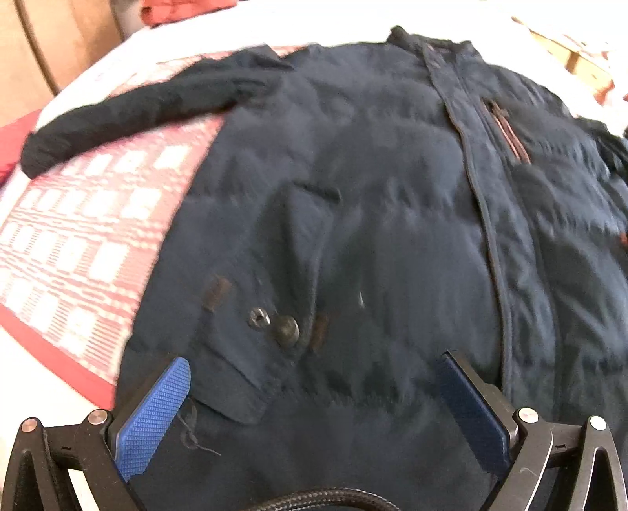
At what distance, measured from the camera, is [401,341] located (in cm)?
14.5

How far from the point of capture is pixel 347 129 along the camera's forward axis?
0.785ft

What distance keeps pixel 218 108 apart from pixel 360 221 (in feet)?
0.849

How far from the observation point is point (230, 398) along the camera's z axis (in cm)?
13.8

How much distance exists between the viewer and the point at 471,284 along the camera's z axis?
0.154 metres

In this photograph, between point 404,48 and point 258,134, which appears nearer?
point 258,134

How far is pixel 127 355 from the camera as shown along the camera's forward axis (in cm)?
14.8

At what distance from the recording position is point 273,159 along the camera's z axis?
21.8cm

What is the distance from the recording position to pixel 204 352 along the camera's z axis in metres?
0.149

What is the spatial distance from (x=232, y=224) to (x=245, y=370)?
0.106 m

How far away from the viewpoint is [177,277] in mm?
173

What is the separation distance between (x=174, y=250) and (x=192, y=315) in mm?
57

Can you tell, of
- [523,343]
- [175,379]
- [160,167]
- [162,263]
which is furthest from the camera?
[160,167]

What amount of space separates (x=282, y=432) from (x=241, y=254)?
0.395 feet

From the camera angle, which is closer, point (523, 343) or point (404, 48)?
point (523, 343)

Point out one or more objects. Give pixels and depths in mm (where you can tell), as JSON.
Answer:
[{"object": "snap button", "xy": [285, 330], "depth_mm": 156}, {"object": "red-and-white checked quilt", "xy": [79, 236]}, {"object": "large navy padded jacket", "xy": [373, 197], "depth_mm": 193}]

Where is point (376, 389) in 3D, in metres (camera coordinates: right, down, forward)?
(0.038, 0.074, 0.137)

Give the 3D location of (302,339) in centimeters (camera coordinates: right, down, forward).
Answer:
(-0.5, 4.6, 15.3)
